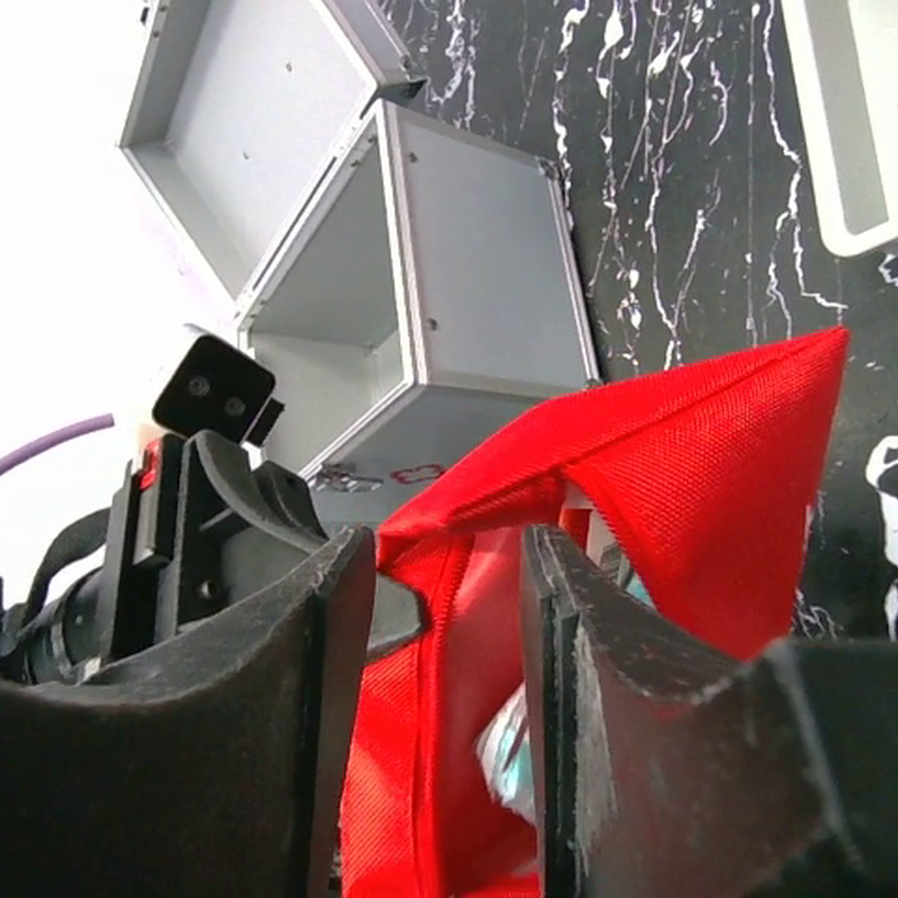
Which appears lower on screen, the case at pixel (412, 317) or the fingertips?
the fingertips

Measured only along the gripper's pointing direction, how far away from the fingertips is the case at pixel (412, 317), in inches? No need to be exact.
7 inches

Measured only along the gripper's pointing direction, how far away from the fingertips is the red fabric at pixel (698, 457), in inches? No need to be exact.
1 inch

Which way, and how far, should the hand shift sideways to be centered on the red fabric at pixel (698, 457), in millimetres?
right: 57 millimetres

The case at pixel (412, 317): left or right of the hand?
left

